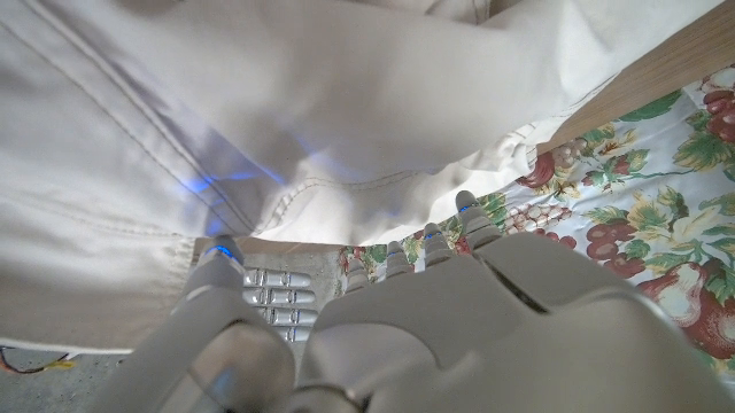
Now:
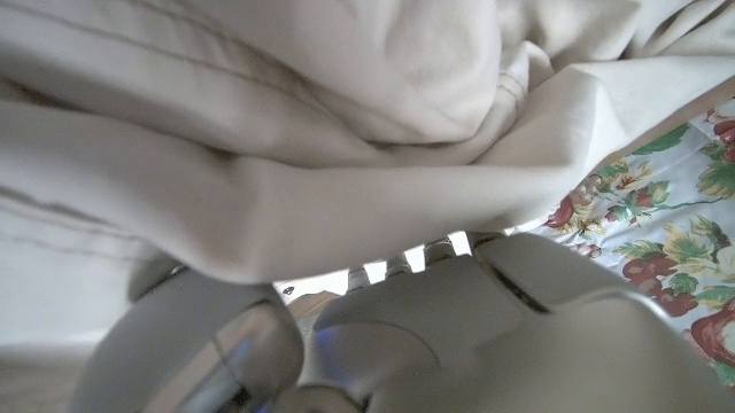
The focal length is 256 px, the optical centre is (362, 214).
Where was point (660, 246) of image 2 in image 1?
[626, 212]
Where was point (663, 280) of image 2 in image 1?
[620, 245]
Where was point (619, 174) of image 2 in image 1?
[604, 140]
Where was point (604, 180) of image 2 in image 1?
[589, 144]
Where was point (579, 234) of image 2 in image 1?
[554, 196]
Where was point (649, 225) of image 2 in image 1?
[620, 192]
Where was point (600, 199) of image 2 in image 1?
[581, 162]
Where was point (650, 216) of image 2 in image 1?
[624, 183]
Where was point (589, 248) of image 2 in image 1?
[561, 210]
